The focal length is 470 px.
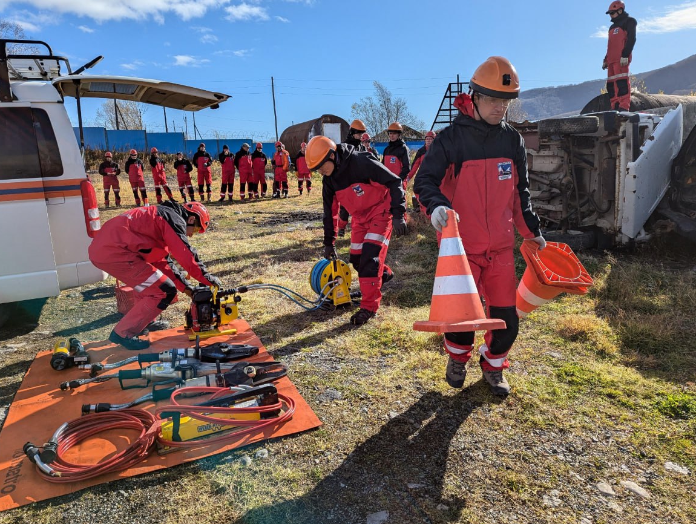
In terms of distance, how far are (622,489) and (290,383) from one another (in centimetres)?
230

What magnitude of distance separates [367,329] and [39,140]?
3789mm

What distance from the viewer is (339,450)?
2.91 metres

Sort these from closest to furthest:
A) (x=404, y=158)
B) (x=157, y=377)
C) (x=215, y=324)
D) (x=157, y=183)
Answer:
1. (x=157, y=377)
2. (x=215, y=324)
3. (x=404, y=158)
4. (x=157, y=183)

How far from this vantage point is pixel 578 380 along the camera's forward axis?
362 cm

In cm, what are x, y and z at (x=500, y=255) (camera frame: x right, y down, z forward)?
(106, -4, 325)

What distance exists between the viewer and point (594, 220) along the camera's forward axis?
6871 mm

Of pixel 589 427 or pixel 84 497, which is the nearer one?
pixel 84 497

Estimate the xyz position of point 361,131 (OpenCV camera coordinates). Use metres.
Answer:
(0.30, -2.93, 10.45)

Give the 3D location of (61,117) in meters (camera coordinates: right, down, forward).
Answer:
(-2.87, -1.45, 4.62)

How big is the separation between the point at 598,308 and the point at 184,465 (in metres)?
4.39

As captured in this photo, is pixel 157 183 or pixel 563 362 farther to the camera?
pixel 157 183

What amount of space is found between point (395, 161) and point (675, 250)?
4828 millimetres

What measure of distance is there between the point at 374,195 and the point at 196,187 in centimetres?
1936

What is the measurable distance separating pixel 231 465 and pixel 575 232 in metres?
6.22

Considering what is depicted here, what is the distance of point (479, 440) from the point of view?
9.73 ft

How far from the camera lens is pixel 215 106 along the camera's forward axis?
555 cm

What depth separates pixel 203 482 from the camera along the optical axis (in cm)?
264

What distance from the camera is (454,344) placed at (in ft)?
10.9

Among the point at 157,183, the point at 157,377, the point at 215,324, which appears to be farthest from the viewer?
the point at 157,183

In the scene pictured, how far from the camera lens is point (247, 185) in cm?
1814

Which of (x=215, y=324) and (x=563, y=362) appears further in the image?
(x=215, y=324)

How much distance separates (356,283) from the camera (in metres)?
6.66
